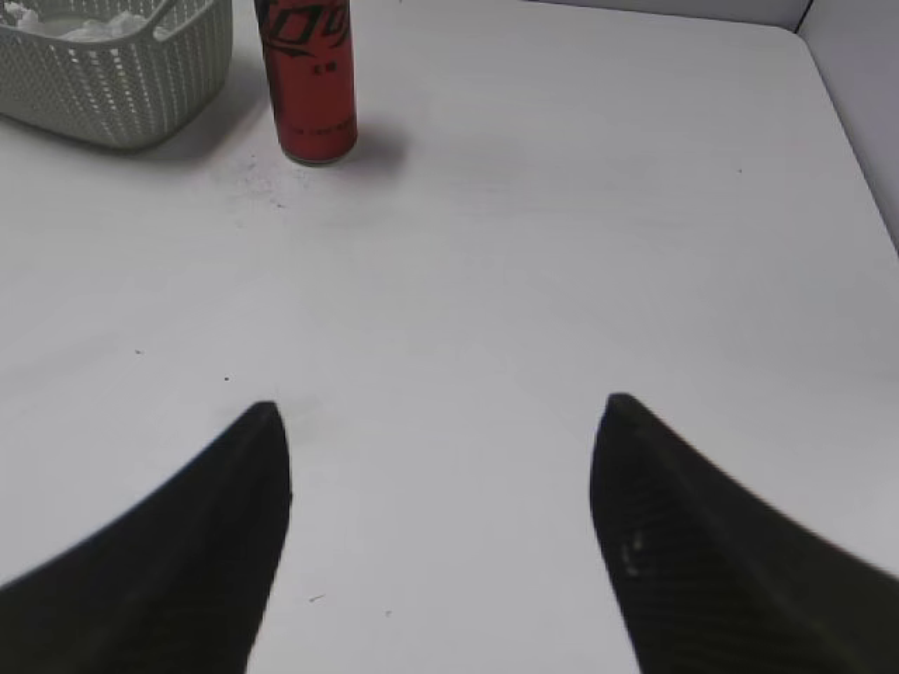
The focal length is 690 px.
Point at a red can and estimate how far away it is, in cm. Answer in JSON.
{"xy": [306, 38], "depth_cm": 39.0}
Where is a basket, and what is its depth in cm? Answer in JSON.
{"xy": [120, 94], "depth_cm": 40.9}
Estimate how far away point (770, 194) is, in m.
0.461
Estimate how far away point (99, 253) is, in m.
0.402
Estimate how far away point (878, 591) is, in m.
0.066
